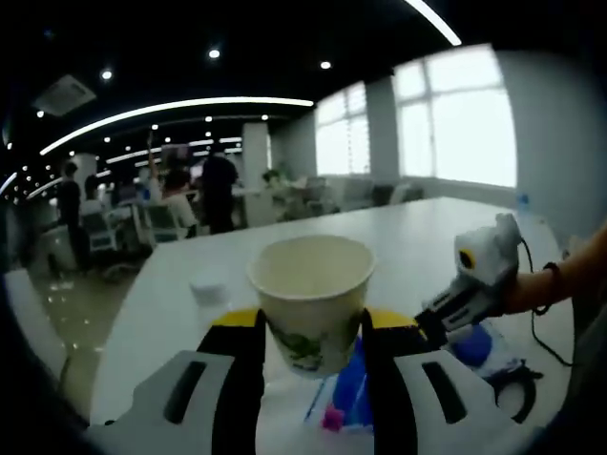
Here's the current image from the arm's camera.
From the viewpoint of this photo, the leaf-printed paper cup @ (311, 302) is 7.6 centimetres away.
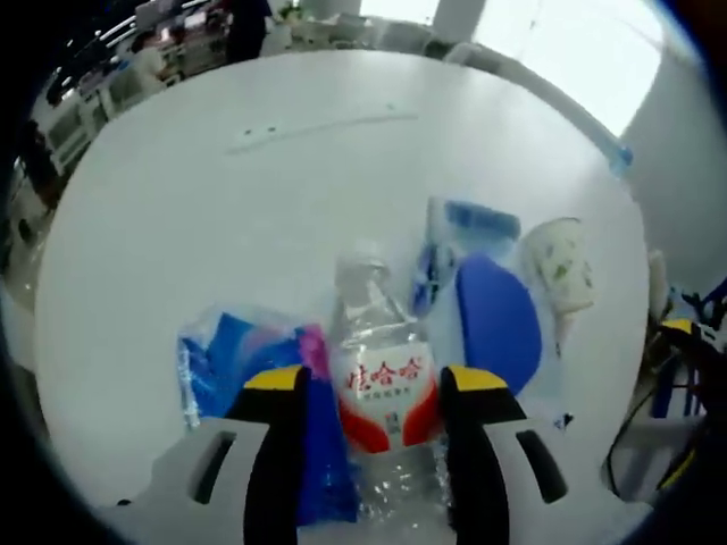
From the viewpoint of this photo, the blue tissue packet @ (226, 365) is 10.3 centimetres away.
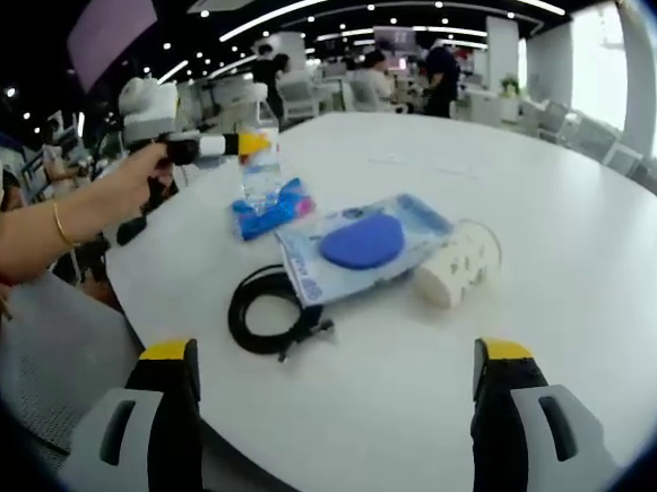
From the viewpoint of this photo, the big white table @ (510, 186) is 38.2 centimetres away.
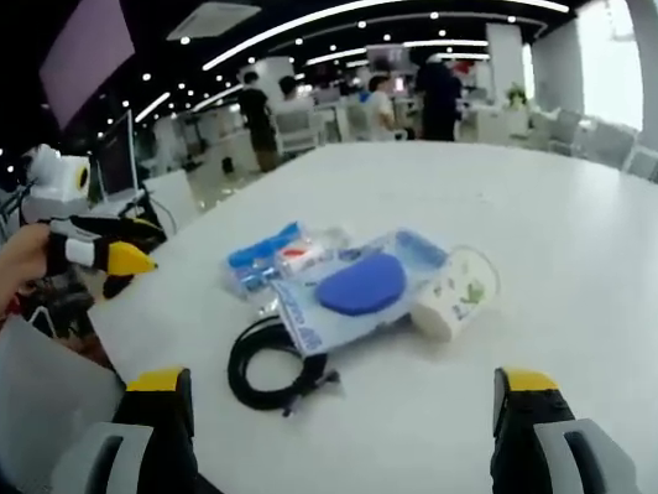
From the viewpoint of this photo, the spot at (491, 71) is 347.1 centimetres away.
